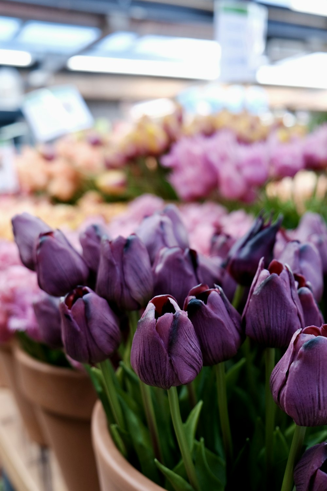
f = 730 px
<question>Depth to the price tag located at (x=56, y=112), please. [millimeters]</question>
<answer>2315</answer>
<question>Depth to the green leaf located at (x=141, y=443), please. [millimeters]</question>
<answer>648</answer>
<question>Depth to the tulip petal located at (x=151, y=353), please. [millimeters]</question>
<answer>520</answer>
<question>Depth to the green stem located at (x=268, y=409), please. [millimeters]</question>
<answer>606</answer>
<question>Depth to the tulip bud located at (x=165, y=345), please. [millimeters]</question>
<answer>519</answer>
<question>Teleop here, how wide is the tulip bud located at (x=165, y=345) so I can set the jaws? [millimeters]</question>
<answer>48</answer>
